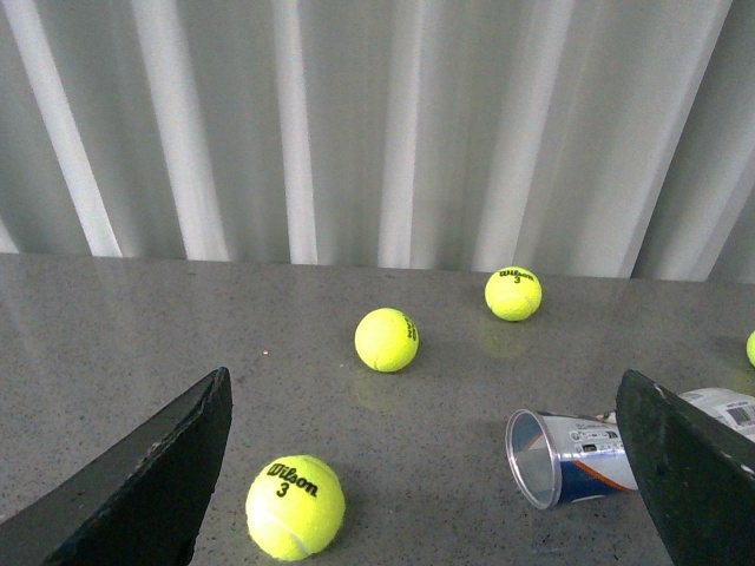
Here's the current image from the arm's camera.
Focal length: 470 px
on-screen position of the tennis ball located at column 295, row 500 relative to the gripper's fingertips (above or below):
below
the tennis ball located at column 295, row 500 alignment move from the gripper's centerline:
left: 2.4 in, down: 8.0 in
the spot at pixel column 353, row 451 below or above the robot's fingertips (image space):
below
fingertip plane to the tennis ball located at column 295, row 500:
4.7 in
